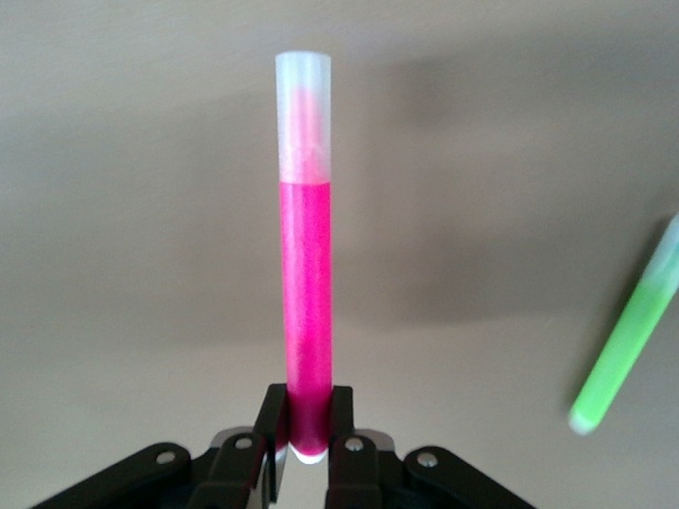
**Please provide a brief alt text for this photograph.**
Black gripper grasping a pink stick, with a green stick nearby

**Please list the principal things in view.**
Pink tube-like stick, green tube-like stick, black gripper fingers, plain pale surface

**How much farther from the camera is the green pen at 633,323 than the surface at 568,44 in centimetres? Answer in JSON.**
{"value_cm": 4.5}

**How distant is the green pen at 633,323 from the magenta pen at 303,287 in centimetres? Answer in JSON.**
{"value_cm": 18.2}

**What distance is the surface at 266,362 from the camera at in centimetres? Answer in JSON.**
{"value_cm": 26.1}

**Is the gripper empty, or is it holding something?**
Holding something

